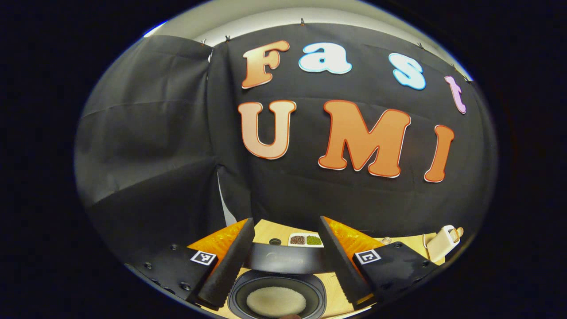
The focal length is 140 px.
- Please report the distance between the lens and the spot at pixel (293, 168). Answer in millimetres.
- 631 millimetres
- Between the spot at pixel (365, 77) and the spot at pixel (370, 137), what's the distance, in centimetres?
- 28.1 centimetres
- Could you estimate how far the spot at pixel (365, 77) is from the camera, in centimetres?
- 38.9 centimetres
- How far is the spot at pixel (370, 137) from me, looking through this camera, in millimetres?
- 447 millimetres
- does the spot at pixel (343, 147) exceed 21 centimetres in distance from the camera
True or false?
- true
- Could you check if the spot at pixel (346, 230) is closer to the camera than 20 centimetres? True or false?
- true
